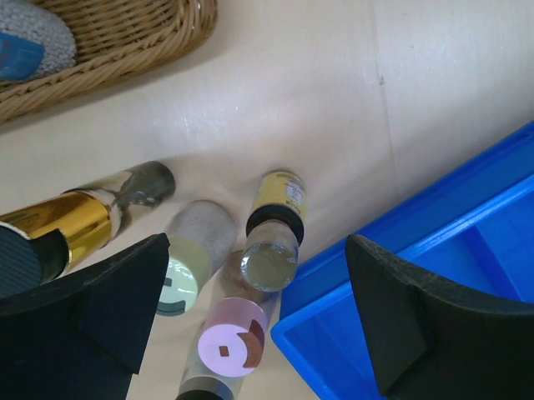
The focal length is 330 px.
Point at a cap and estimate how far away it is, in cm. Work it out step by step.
Position in the image: (232, 337)
Edge pixels: (221, 375), (246, 300)
Apparent span = √((246 - 221)² + (375 - 300)²) = 79 px
Physical span ≈ 5.6 cm
Distance from the camera = focal length · physical span / apparent span = 330 · 5.6 / 79 = 23.4 cm
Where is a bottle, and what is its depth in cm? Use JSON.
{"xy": [275, 225], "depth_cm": 17.7}
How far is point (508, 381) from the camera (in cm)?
5.5
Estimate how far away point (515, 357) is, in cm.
5.3
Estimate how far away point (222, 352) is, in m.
0.23
